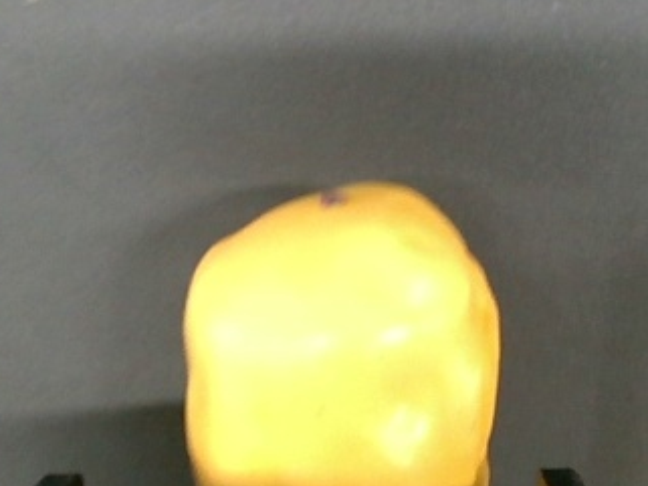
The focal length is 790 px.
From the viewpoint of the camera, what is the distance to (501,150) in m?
0.168

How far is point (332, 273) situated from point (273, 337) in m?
0.015

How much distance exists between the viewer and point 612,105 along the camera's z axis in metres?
0.166

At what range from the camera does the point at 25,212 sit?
16.6 centimetres

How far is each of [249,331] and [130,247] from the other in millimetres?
48

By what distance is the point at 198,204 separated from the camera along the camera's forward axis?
167 mm

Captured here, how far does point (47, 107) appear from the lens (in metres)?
0.159

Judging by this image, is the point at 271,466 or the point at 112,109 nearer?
the point at 271,466

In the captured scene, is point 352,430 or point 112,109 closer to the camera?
point 352,430

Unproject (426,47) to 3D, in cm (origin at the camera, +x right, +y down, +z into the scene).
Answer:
(2.1, -4.0, 16.0)

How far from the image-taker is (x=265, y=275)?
13.7cm

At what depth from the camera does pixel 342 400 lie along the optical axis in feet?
0.439

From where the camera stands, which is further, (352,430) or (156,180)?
(156,180)

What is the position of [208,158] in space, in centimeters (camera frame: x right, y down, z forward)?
(-2.4, -1.8, 16.5)

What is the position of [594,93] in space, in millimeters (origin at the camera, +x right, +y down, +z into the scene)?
(58, -32, 165)

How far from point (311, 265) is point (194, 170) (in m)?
0.043

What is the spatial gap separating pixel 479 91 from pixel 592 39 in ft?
0.086

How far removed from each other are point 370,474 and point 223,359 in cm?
3.3

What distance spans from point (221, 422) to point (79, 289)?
0.052m

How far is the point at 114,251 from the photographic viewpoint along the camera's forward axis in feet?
0.556

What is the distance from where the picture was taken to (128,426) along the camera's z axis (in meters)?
0.183
